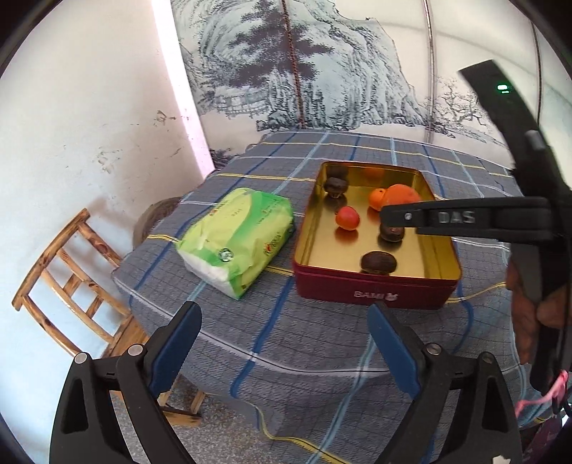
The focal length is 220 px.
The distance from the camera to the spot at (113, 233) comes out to 68.8 cm.
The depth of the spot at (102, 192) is 60.2 cm.
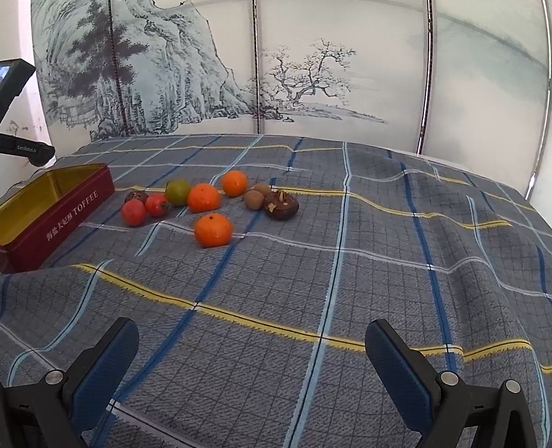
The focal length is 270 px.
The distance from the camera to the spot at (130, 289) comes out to 21.0 cm.
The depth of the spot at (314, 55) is 64.5 cm.
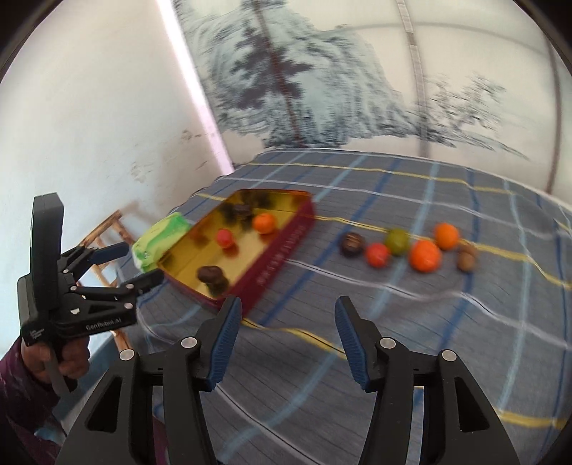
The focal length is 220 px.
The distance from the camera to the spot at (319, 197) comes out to 43.7 cm.
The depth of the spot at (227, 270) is 33.9 cm.
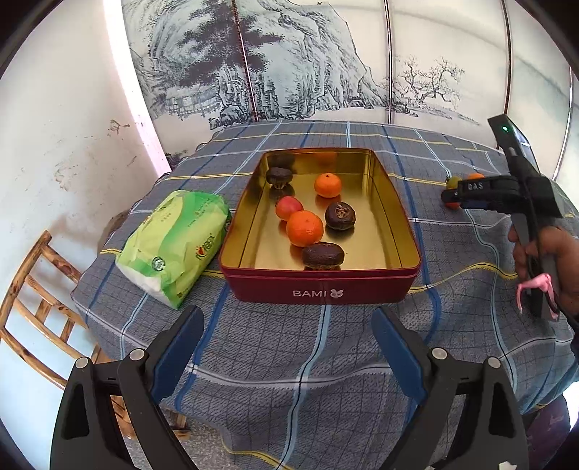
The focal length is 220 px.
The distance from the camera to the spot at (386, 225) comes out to 26.0 cm.
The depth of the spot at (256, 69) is 58.8 cm.
